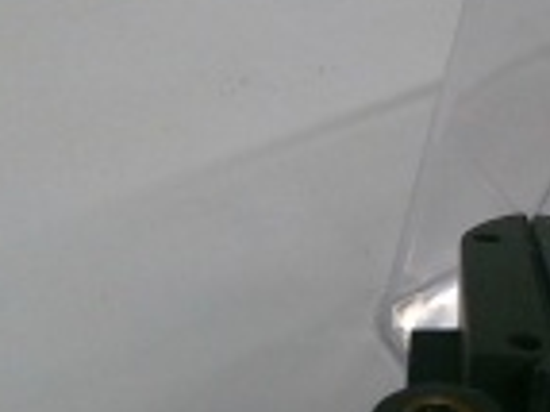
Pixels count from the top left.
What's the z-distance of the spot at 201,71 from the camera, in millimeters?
I'd estimate 203 mm.
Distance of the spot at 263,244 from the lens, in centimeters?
It's 17.6 cm away.
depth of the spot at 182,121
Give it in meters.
Close to 0.193 m.
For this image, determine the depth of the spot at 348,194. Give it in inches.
I'd say 7.2 in.
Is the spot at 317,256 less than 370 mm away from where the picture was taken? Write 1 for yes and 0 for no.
1
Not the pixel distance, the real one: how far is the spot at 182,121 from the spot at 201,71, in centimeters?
About 1.6 cm apart.
